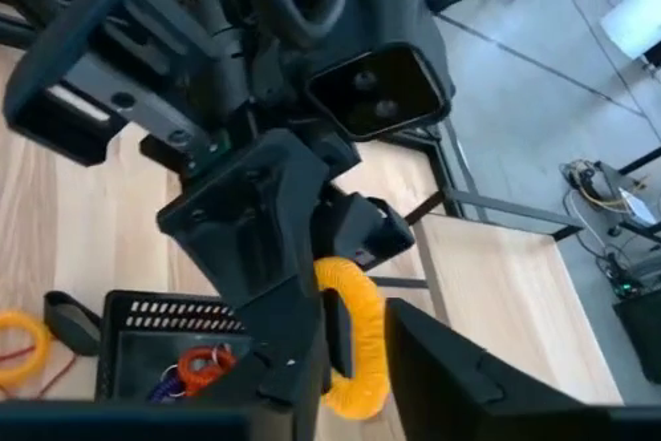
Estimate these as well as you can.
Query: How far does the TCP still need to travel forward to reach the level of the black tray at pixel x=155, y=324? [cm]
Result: 20.7 cm
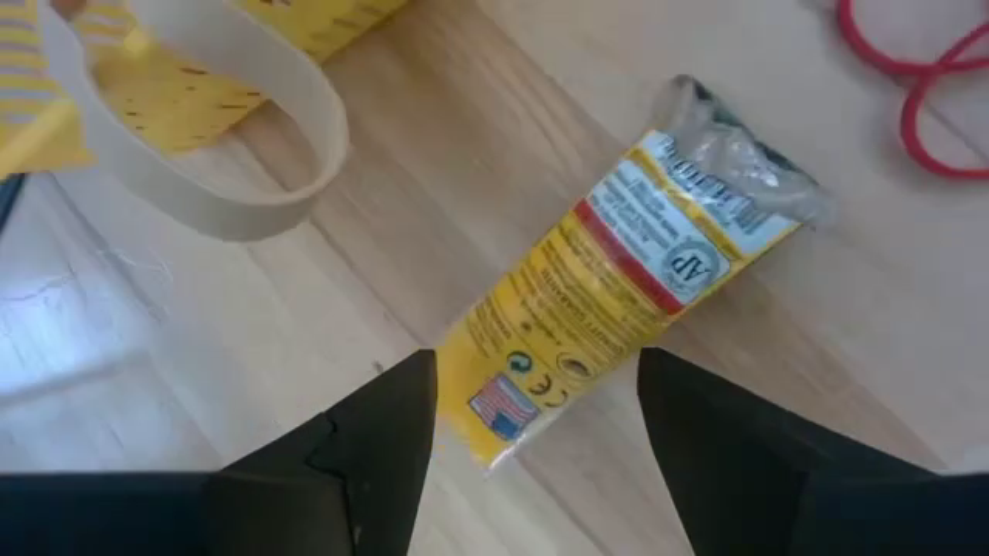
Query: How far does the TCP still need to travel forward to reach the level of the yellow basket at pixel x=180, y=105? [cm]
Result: 3.5 cm
